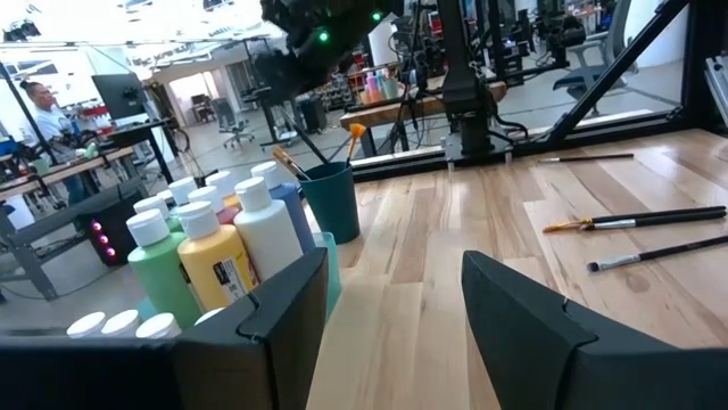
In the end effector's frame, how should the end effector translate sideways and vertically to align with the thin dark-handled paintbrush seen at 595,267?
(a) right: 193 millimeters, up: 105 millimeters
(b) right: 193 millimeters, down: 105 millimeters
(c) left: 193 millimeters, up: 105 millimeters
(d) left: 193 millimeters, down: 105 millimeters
(b) right: 193 millimeters, down: 105 millimeters
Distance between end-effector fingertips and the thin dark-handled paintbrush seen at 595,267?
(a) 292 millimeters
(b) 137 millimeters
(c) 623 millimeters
(a) 292 millimeters
